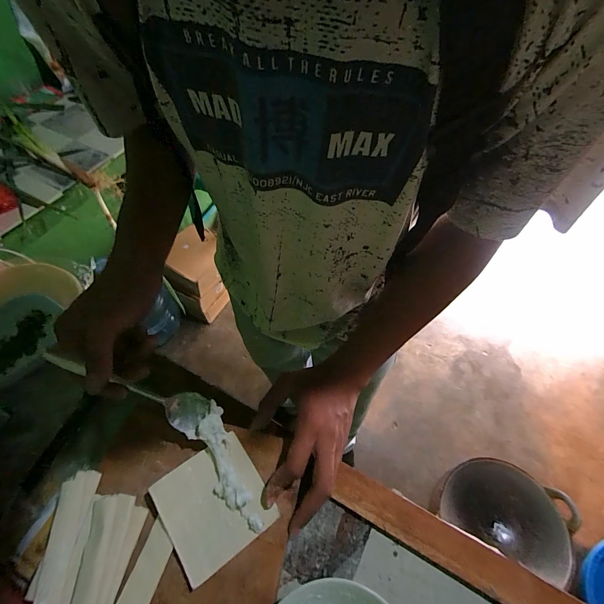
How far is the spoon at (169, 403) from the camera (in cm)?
30.5
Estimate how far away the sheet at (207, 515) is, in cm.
31.3
